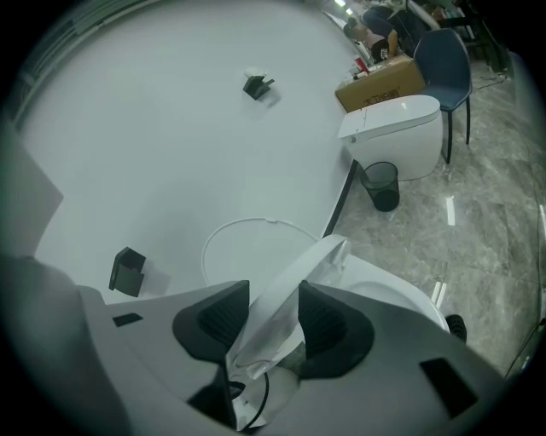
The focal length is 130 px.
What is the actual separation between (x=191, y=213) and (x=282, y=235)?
399 mm

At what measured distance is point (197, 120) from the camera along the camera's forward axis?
1.452 feet

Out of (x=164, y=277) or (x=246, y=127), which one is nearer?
(x=164, y=277)

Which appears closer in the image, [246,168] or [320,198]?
[246,168]

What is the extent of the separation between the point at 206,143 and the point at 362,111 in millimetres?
1058

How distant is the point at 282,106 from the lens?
0.64 m

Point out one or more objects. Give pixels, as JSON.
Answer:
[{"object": "white ceramic toilet", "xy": [397, 299]}]

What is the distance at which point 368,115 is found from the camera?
0.59 meters

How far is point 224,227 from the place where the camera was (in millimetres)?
331

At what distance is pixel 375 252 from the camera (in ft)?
2.14

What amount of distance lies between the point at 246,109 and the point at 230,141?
214mm

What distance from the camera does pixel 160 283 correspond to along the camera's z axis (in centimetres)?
43.5

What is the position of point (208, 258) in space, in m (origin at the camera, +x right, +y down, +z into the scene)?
(-0.175, 0.108, 0.315)

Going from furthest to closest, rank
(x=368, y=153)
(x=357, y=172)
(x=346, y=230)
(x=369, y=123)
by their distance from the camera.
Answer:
1. (x=357, y=172)
2. (x=346, y=230)
3. (x=368, y=153)
4. (x=369, y=123)

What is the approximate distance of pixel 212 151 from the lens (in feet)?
1.65

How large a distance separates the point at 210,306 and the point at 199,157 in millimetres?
597

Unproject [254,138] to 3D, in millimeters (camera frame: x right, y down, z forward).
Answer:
(-97, -410, 589)

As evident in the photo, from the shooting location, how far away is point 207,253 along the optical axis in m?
0.32
